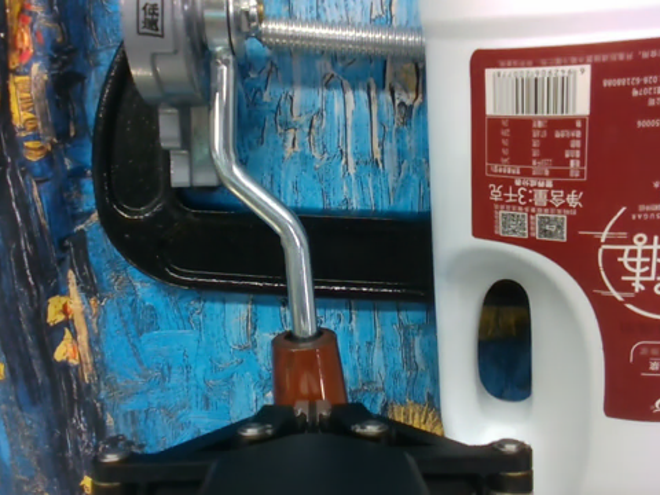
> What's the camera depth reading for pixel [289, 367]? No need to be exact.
Approximately 264 millimeters
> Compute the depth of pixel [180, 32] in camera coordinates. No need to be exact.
Approximately 224 millimeters
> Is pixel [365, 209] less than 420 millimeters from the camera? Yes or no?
Yes
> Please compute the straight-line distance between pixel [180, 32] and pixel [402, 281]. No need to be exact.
Approximately 163 millimeters
